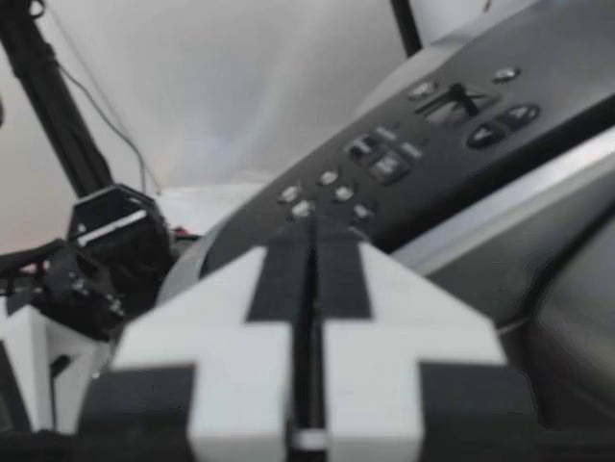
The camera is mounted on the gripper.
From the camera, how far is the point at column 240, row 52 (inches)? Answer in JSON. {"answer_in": 32}
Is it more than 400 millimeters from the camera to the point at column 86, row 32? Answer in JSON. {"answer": true}
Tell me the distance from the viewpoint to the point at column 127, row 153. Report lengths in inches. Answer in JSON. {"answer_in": 38}
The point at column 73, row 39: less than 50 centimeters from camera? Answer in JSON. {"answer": false}
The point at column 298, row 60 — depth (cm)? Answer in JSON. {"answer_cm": 81}
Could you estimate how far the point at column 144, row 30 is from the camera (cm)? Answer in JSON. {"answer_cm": 82}
